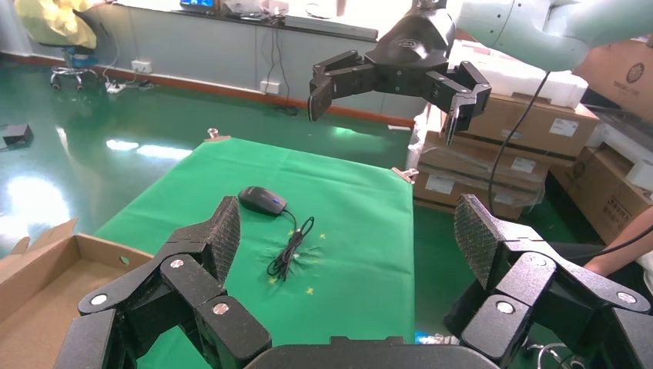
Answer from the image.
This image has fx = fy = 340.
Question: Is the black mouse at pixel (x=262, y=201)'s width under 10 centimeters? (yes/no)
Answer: yes

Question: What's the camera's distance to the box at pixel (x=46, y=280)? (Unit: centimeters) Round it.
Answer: It's about 50 centimeters away.

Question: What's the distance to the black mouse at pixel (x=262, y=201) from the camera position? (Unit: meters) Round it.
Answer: 0.68 meters, roughly.

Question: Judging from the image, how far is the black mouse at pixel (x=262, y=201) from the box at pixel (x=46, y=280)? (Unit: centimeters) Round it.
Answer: The distance is about 36 centimeters.

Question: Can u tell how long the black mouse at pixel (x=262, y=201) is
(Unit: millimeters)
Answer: It's about 97 millimeters long.

